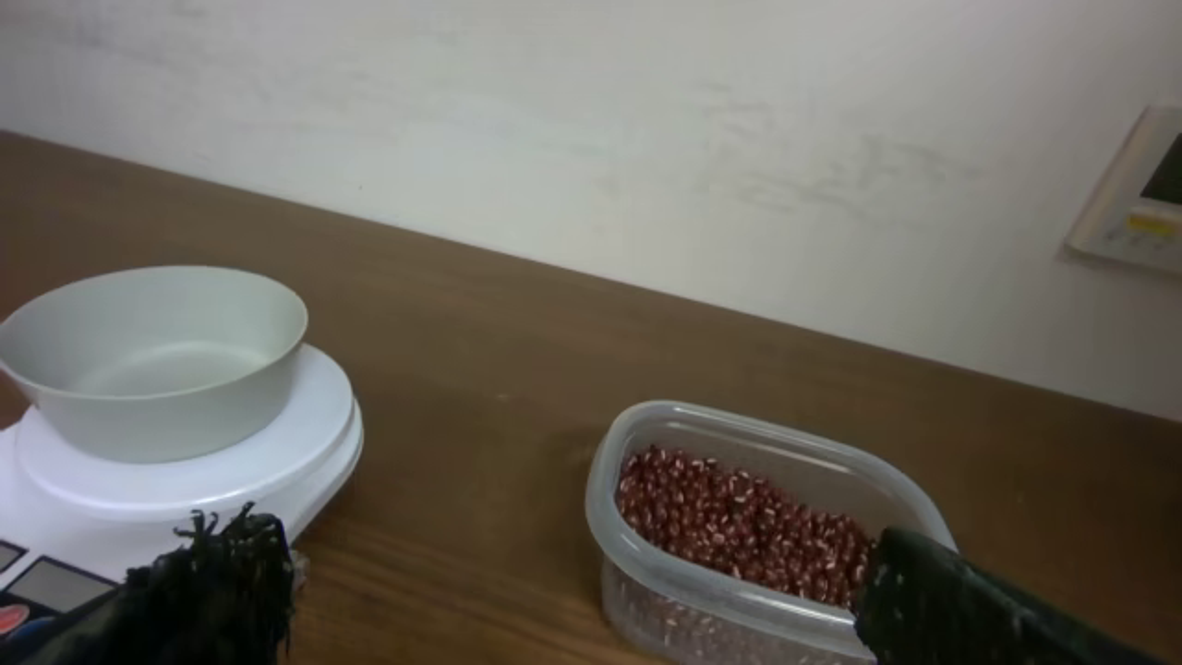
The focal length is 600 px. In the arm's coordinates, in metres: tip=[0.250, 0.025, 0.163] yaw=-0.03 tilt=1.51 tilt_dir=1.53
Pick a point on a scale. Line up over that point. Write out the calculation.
Scale: pixel (93, 510)
Spot straight below the gripper: below the image
Gap right in the image ≈ -0.183 m
Gap up in the image ≈ 0.113 m
Image right, in the arm's axes = (cos(yaw), sin(yaw)) = (cos(-0.03), sin(-0.03)) = (1.000, -0.030)
Image up, in the arm's axes = (-sin(yaw), cos(yaw)) = (0.030, 1.000)
Move = gap right × image right + gap up × image up = -0.183 × (1.000, -0.030) + 0.113 × (0.030, 1.000) = (-0.180, 0.118) m
Goal = tip + move = (0.250, 0.025) + (-0.180, 0.118) = (0.070, 0.143) m
Length of the move = √((-0.180)² + 0.118²) = 0.215 m
Lined up before moving (within 0.02 m)? 0.215 ≥ 0.02, so no
